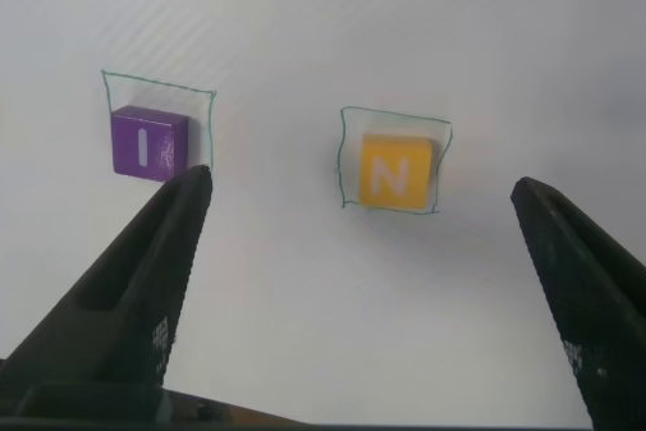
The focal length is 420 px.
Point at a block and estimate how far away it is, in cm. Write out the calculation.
Pixel: (149, 131)
Opposite edges: (113, 142), (187, 145)
Apparent span = √((187 - 113)² + (145 - 142)²) = 74 px
Real span ≈ 3.2 cm
Distance = focal length × real span / apparent span = 420 × 3.2 / 74 = 18.2 cm
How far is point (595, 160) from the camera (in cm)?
18.6
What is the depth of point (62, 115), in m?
0.198
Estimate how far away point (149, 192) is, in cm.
21.2
